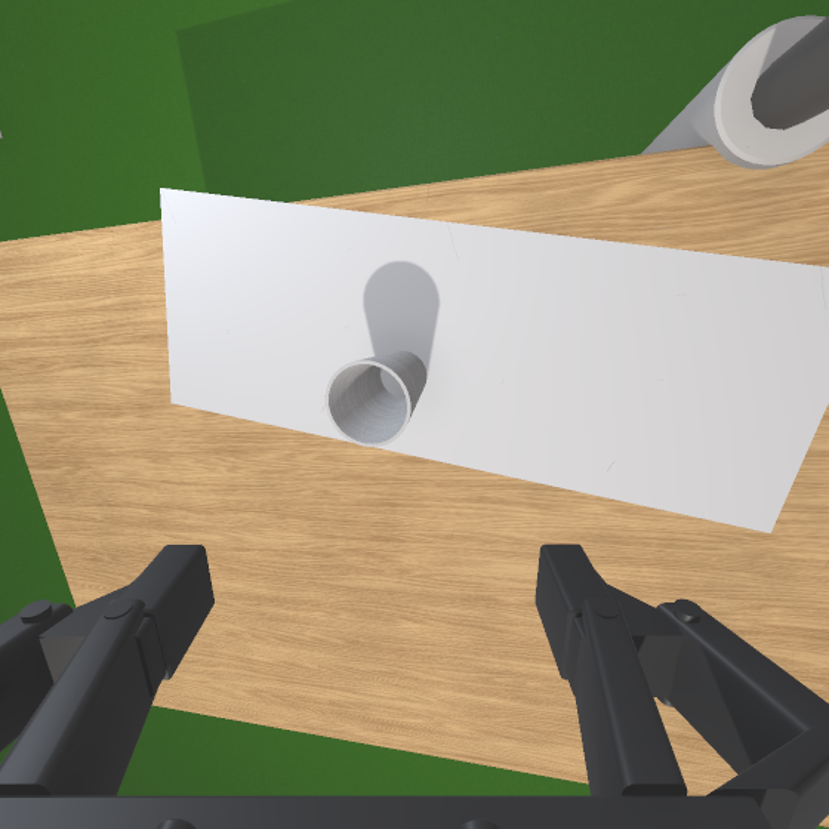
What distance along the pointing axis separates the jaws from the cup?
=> 13.5 in.
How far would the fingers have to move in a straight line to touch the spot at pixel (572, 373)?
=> 14.5 in.
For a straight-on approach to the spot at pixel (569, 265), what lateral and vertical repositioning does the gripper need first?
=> Right: 5.7 in, up: 2.5 in.
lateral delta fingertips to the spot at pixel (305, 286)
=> Left: 4.0 in.
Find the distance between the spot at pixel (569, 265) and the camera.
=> 16.0 in.
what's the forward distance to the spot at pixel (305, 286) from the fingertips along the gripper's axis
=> 15.5 in.
